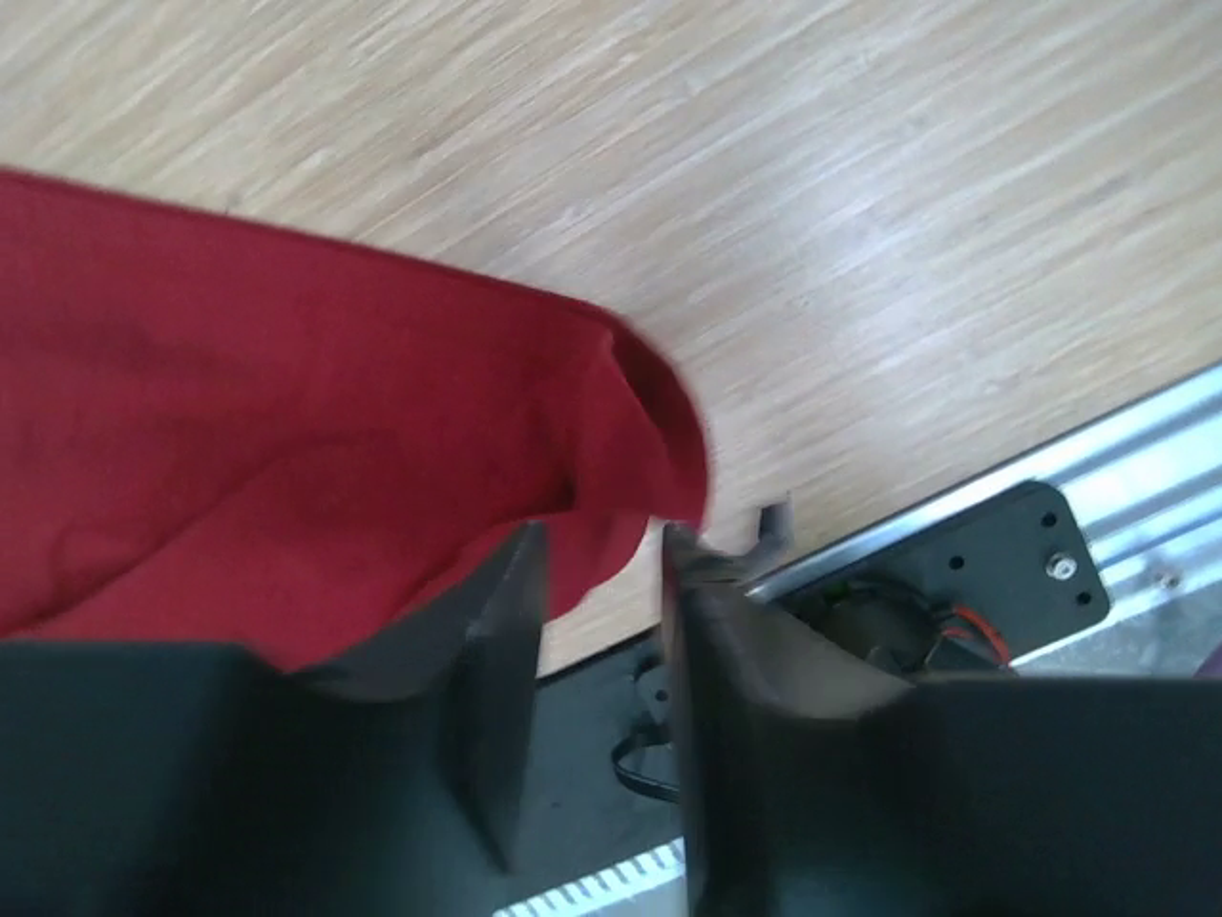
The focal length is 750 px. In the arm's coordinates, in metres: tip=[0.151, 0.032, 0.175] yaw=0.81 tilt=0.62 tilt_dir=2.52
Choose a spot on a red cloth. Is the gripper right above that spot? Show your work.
Red cloth: at (273, 434)
Spot straight below the gripper: (645, 401)
Gap right in the picture: about -0.155 m
Gap up in the picture: about -0.018 m
Picture right, in the arm's axes = (cos(yaw), sin(yaw)) = (cos(0.81), sin(0.81)) = (0.689, 0.724)
Picture up, in the arm's axes = (-sin(yaw), cos(yaw)) = (-0.724, 0.689)
Move = gap right * picture right + gap up * picture up = -0.155 * (0.689, 0.724) + (-0.018) * (-0.724, 0.689) = (-0.094, -0.125) m
New position = tip + move = (0.151, 0.032) + (-0.094, -0.125) = (0.057, -0.093) m
Length of the move = sqrt((-0.094)^2 + (-0.125)^2) = 0.156 m
Lined up (within 0.02 m)? 0.156 >= 0.02, so no
